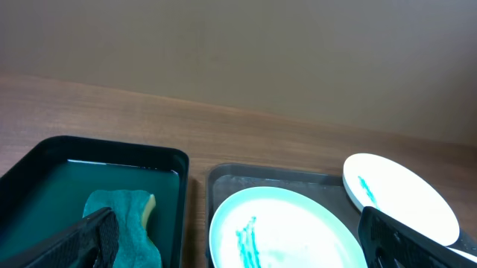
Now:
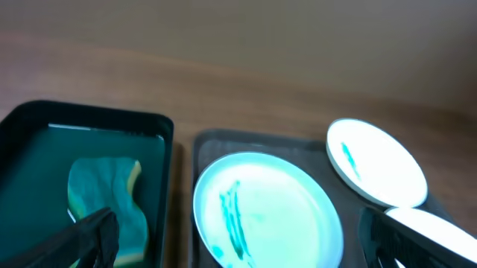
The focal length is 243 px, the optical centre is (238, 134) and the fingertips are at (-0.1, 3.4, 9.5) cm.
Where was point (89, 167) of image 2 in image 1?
[104, 199]
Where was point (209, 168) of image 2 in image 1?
[224, 202]
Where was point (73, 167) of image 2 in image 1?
[89, 200]
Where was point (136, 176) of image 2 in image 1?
[150, 209]
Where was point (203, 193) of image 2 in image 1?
[218, 228]
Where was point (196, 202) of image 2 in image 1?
[212, 238]
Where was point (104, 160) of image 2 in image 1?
[120, 192]
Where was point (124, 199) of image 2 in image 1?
[138, 233]
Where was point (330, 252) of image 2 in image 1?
out of view
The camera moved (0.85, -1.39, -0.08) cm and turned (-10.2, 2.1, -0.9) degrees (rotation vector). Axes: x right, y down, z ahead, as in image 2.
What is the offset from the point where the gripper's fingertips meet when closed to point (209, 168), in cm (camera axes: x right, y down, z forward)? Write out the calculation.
Same point in image 1: (224, 202)
Lens distortion: small
Corrected for the turn = (224, 202) rotated by (10.2, -2.1, 0.9) degrees = (215, 157)
Disparity in y = 157 - 168 = -11 px
Pixels from centre = 157 - 134 = 23 px
Depth = (focal length * move down - pixels from centre * move ahead) / disparity = (243 * (-1.39) - 23 * (-0.08)) / (-11) = (-337.77 - (-1.84)) / (-11) = -335.93 / (-11) = 30.5 cm
Right of the camera = (x - centre x) * depth / focal length = (209 - 238) * 30.5 / 243 = -3.6 cm
Down from the camera = (y - centre y) * depth / focal length = (168 - 134) * 30.5 / 243 = 4.3 cm
Offset = (right, down, depth) - fingertips = (-3.6, 4.3, 30.5) - (-0.1, 3.4, 9.5) = (-3.5, 0.9, 21.0) cm
Between the fingers? no
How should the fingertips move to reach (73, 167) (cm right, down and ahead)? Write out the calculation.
Same point in image 1: (89, 200)
Lens distortion: small
Corrected for the turn = (89, 200) rotated by (10.2, -2.1, 0.9) degrees = (81, 154)
Disparity in y = 154 - 167 = -13 px
Pixels from centre = 154 - 134 = 20 px
Depth = (focal length * move down - pixels from centre * move ahead) / disparity = (243 * (-1.39) - 20 * (-0.08)) / (-13) = (-337.77 - (-1.6)) / (-13) = -336.17 / (-13) = 25.9 cm
Right of the camera: about -17.9 cm
Down from the camera: about 3.6 cm
Offset = (right, down, depth) - fingertips = (-17.9, 3.6, 25.9) - (-0.1, 3.4, 9.5) = (-17.8, 0.2, 16.4) cm
Between the fingers? no
